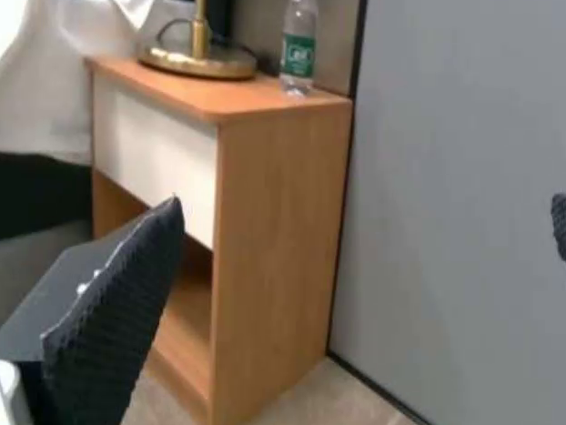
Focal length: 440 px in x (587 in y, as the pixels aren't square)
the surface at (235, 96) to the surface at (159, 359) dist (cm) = 39.0
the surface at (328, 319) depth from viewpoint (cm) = 91.7
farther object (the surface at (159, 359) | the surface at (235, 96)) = surface at (159, 359)
